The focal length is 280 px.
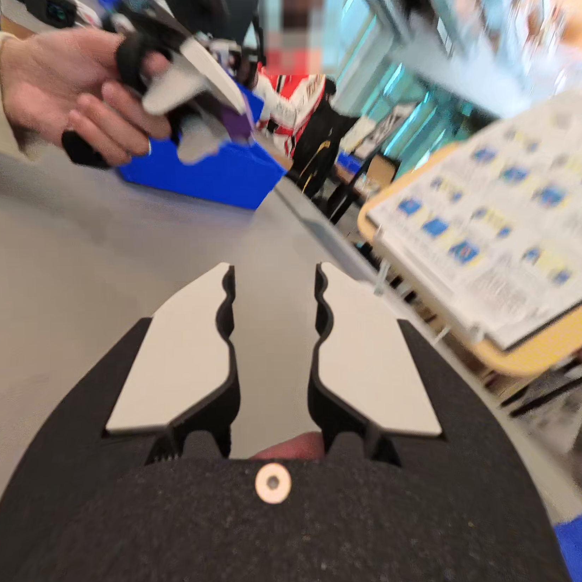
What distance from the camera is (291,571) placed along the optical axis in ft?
0.134

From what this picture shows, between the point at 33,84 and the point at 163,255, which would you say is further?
the point at 163,255

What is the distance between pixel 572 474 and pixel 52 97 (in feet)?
12.591

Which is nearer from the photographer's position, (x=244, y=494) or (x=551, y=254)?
(x=244, y=494)

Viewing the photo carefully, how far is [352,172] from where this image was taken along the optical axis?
3.029m

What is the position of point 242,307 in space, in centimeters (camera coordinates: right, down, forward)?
(-6.1, 2.0, 34.8)

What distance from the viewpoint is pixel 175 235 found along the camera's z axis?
0.371 m

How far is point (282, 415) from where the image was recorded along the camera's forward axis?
0.883 ft

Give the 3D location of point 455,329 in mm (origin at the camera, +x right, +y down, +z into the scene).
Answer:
(225, 52, 404)

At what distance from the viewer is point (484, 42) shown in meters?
4.520

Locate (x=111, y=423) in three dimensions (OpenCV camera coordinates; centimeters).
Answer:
(-3.9, 2.9, 6.0)

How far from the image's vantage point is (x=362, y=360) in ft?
0.260

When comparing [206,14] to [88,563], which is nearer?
[88,563]

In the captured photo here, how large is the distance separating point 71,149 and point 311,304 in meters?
0.343

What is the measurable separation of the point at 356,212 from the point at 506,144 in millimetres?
4622

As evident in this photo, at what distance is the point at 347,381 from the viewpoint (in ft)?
0.240

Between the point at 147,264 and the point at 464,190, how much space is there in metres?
0.484

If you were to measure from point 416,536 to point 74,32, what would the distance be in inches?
12.96

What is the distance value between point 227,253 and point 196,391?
36.5cm

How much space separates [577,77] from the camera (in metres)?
3.748

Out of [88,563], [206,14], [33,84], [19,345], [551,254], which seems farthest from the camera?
[551,254]

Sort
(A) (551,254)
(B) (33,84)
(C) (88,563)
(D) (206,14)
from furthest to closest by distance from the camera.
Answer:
(A) (551,254), (D) (206,14), (B) (33,84), (C) (88,563)

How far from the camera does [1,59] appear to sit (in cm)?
20.4
